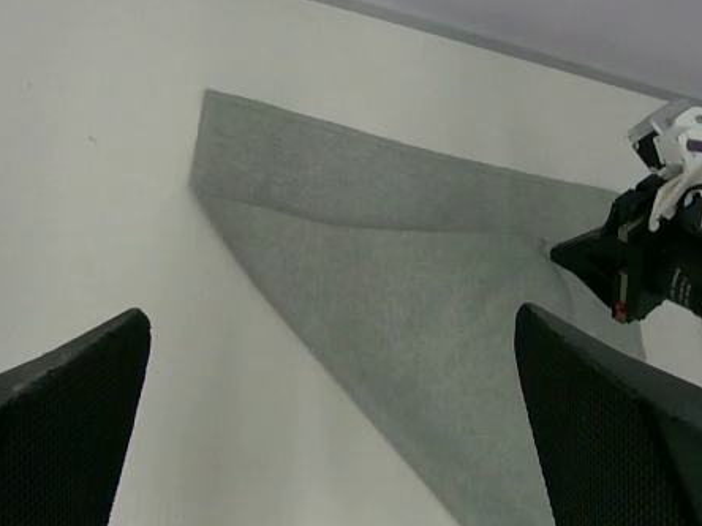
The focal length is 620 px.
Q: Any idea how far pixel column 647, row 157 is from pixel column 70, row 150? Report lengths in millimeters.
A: 452 millimeters
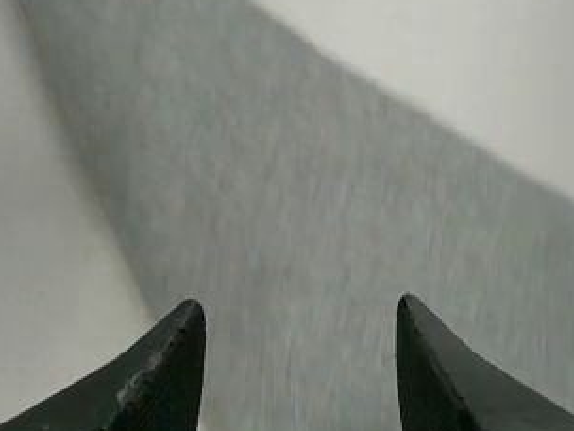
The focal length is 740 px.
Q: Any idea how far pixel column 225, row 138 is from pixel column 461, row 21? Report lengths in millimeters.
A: 134 millimeters
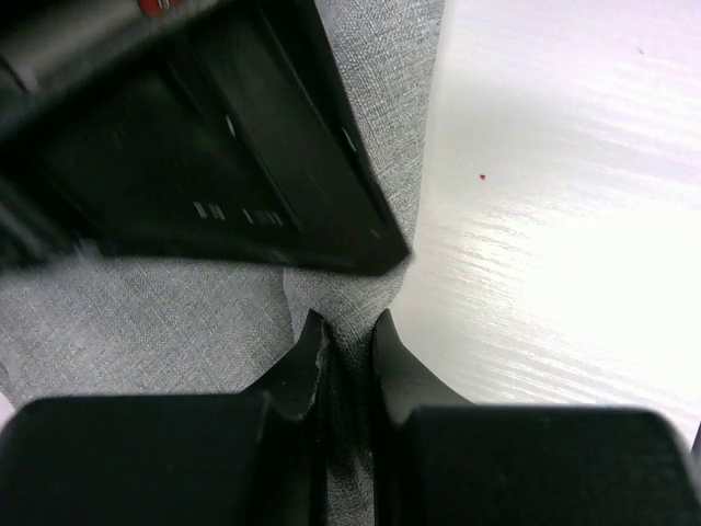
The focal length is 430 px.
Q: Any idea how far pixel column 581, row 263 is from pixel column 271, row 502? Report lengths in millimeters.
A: 135 millimeters
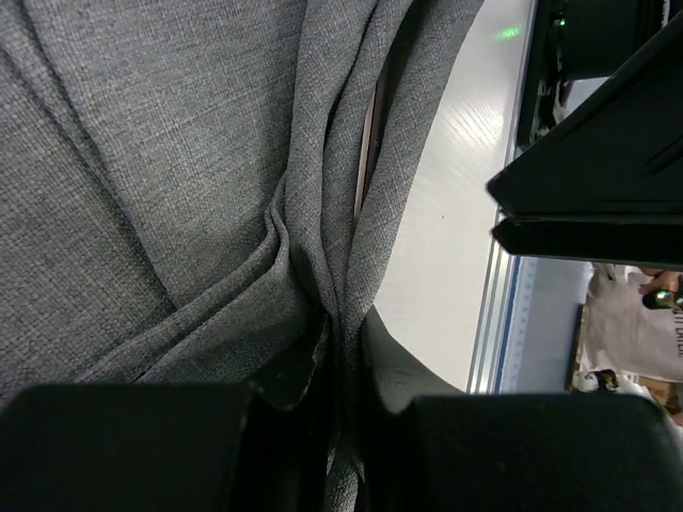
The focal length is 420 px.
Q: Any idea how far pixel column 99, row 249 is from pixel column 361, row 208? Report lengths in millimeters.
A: 74 millimeters
